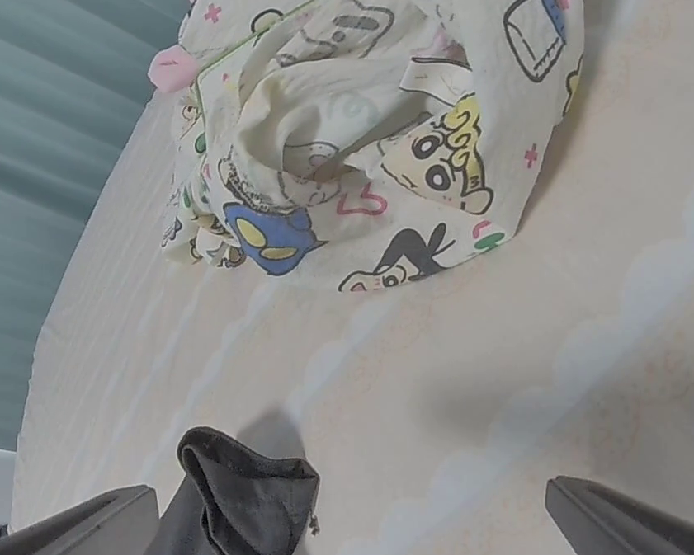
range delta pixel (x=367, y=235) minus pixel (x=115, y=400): -240 mm
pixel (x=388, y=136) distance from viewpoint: 163 mm
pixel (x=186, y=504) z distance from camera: 202 mm
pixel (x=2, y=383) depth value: 1718 mm
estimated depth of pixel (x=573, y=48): 123 mm
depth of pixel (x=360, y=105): 154 mm
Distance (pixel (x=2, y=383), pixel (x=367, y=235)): 2361 mm
